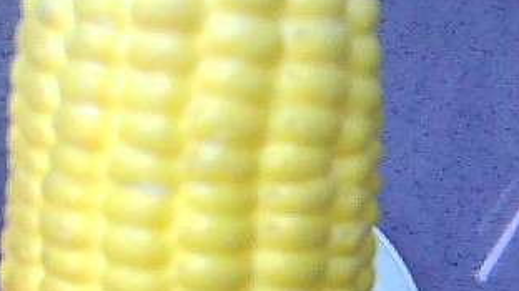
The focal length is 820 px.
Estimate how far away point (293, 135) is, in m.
0.084
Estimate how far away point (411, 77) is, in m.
0.516
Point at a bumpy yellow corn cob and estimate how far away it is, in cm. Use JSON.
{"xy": [187, 243], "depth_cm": 8.4}
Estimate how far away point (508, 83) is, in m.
0.512
